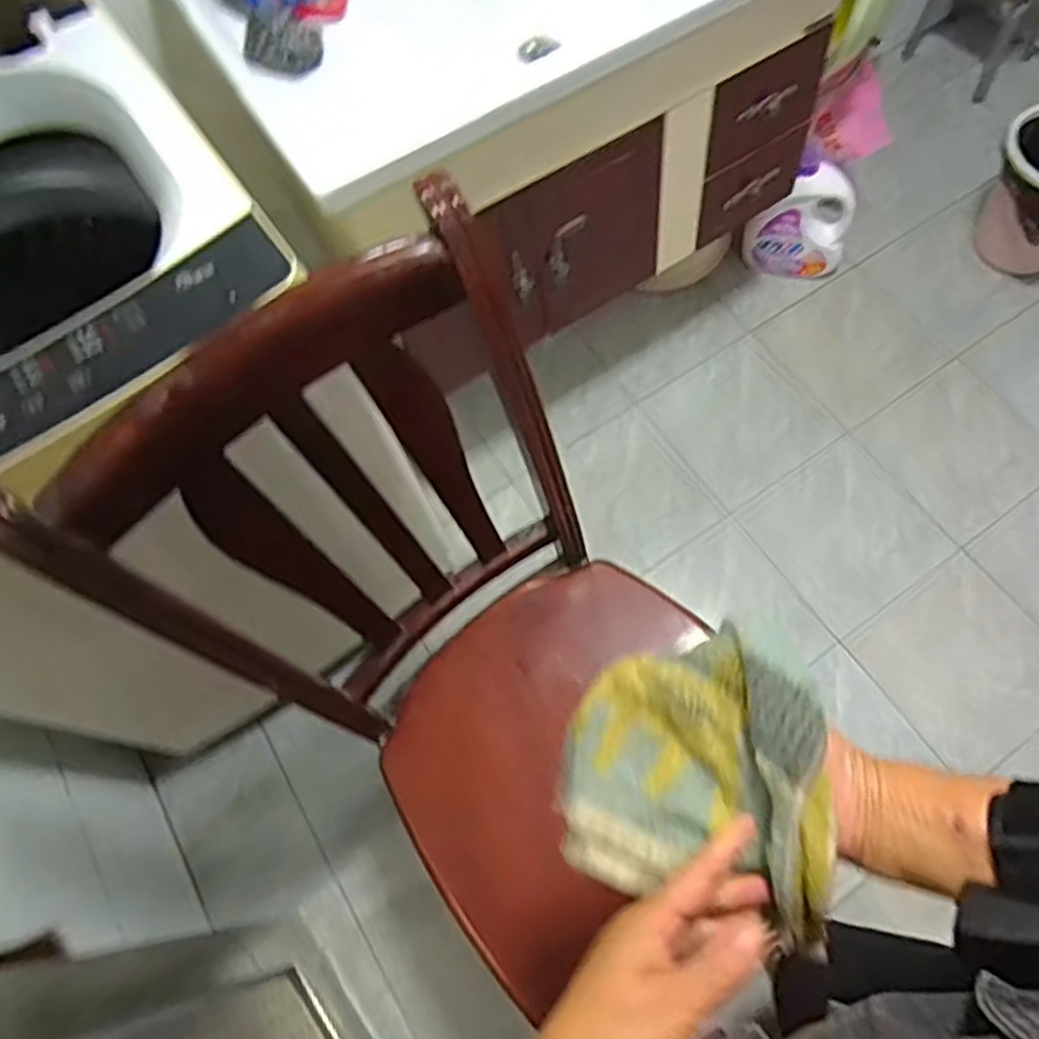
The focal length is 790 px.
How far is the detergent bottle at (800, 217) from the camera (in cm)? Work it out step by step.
Opposite edges: (841, 168), (756, 272)
Physical size: about 26.6 cm
Apparent size = sqrt((841 - 756)^2 + (272 - 168)^2) = 134 px
Depth = focal length * physical size / apparent size = 790 * 26.6 / 134 = 156.8 cm
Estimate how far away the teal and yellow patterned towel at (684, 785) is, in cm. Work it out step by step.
Opposite edges: (780, 667), (780, 949)
Physical size: about 15.9 cm
Apparent size = 949 - 667 = 282 px
Depth = focal length * physical size / apparent size = 790 * 15.9 / 282 = 44.5 cm
